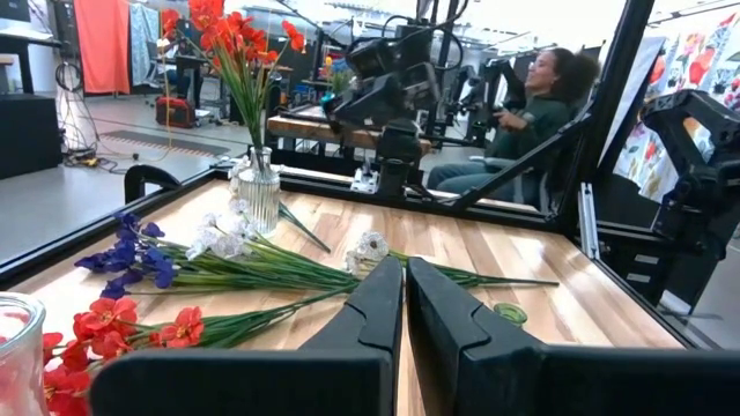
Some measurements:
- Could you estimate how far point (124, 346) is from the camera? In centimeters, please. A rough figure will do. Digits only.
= 27
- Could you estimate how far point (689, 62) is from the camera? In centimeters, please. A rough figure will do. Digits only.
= 256
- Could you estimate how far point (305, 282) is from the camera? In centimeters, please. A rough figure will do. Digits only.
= 44
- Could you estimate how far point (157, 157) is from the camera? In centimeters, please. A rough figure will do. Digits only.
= 358
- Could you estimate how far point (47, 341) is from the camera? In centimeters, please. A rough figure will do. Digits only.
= 29
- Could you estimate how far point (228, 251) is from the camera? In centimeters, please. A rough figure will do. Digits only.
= 44
